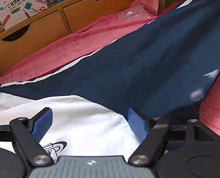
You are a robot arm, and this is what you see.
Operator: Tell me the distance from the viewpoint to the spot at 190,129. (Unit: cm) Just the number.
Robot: 8.8
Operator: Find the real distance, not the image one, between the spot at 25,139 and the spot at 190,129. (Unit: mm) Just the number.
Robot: 89
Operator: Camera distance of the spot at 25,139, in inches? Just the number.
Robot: 2.9
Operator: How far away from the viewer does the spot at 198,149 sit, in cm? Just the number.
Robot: 6.6
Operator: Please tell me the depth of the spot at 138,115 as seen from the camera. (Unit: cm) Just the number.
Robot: 11.9
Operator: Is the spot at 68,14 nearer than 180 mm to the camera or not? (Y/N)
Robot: N.
